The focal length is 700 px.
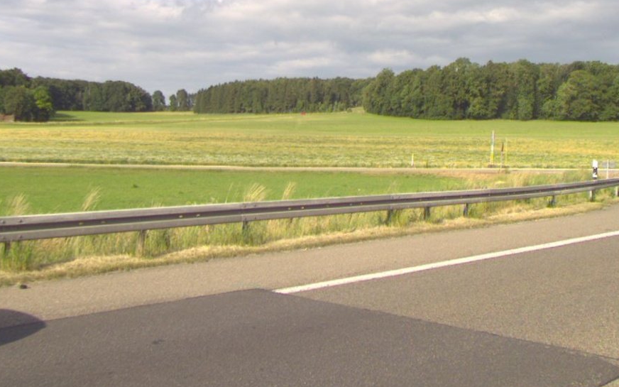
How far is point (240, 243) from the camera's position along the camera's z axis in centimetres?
1142

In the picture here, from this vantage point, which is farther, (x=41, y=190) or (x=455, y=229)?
(x=41, y=190)

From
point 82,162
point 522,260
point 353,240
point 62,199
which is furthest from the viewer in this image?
point 82,162

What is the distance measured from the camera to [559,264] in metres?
10.2

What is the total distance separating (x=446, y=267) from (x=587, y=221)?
8.29 metres

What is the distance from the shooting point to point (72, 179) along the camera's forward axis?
53.2m

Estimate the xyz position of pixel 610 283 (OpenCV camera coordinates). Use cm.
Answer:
(354, 101, 861)

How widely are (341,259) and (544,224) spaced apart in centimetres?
715

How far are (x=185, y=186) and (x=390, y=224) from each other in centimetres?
3437

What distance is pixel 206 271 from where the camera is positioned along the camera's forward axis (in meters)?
9.22

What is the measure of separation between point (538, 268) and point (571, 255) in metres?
1.50

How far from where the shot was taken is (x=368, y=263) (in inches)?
395

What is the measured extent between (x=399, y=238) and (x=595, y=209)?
382 inches

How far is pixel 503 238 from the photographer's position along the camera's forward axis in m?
13.2

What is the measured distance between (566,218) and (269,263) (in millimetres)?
10082

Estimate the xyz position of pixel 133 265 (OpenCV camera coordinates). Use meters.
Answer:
(-2.40, 0.95, 9.52)

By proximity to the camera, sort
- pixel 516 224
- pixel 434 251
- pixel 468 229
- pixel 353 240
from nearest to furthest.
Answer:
pixel 434 251 < pixel 353 240 < pixel 468 229 < pixel 516 224

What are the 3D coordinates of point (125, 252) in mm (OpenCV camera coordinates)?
(-2670, 811, 10072)

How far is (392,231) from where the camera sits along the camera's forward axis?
13.6m

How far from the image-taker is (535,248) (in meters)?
11.9

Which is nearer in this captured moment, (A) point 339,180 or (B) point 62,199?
(B) point 62,199

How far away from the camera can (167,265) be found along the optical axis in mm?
9749

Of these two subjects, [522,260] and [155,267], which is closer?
[155,267]
